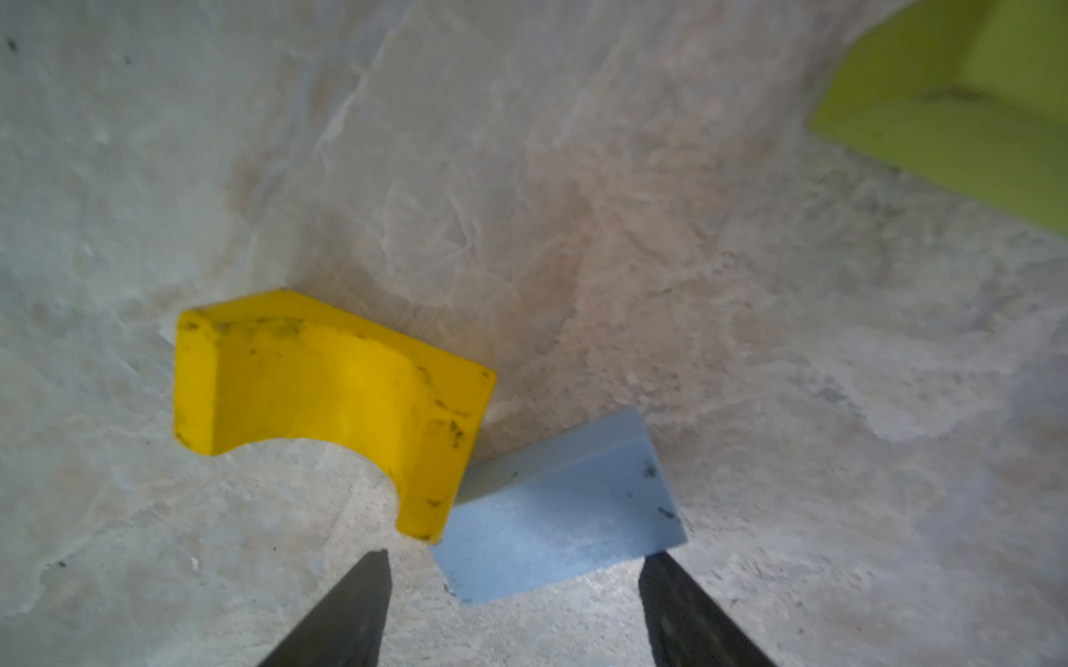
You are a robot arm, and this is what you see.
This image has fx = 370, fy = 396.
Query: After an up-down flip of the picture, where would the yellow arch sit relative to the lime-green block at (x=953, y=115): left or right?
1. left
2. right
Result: 1
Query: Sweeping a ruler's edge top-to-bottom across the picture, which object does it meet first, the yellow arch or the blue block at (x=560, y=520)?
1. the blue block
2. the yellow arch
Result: 2
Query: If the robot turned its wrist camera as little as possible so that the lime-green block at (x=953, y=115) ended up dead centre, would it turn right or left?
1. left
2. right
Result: 2
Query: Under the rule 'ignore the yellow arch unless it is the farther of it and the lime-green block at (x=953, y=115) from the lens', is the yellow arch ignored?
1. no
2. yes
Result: 1
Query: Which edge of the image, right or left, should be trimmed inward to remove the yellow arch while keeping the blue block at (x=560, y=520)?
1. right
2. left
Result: 2
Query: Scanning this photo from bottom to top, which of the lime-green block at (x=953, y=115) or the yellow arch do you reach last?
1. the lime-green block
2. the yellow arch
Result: 1
